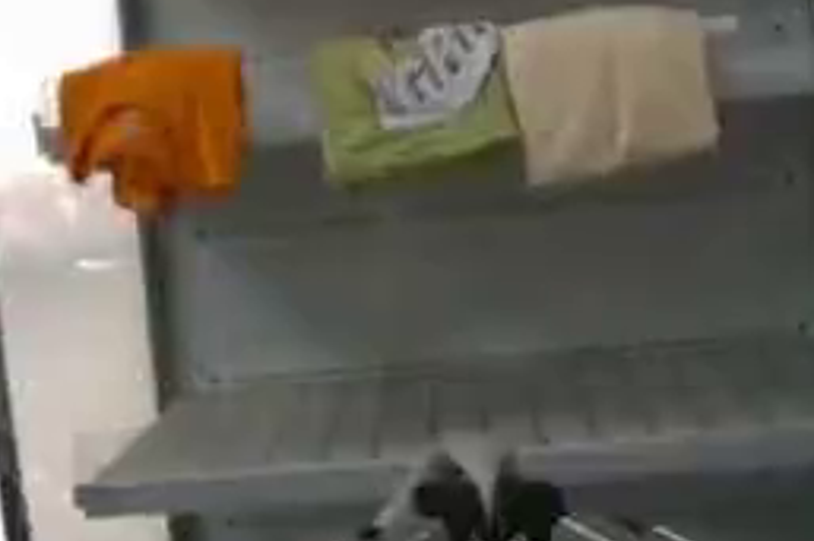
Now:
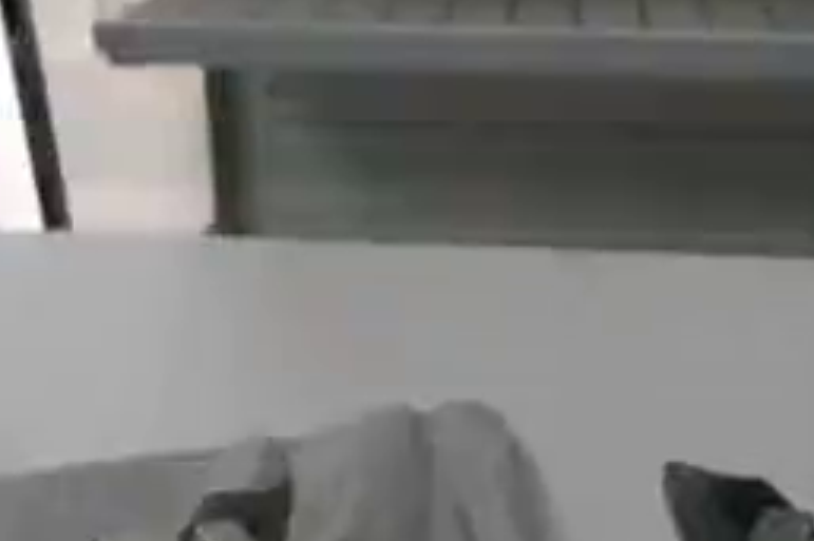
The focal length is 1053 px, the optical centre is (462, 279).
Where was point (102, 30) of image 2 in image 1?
[82, 490]
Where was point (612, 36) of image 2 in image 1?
[511, 453]
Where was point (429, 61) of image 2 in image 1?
[361, 490]
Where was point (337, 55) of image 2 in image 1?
[283, 493]
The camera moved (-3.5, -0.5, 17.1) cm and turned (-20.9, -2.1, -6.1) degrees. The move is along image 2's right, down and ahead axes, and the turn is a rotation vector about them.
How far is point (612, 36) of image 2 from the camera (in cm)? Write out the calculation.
Match in image 1: (511, 453)
Lens distortion: small
With the camera's turn undone = (511, 453) rotated by (20.9, 2.1, 6.1) degrees = (552, 72)
Shift in x = 552 - 612 = -60 px
Pixels from centre = 552 - 462 = 90 px
Depth = (focal length * move right - pixels from centre * move ahead) / shift = (1053 * (-3.5) - 90 * 17.1) / (-60) = (-3685.5 - 1539) / (-60) = -5224.5 / (-60) = 87.1 cm
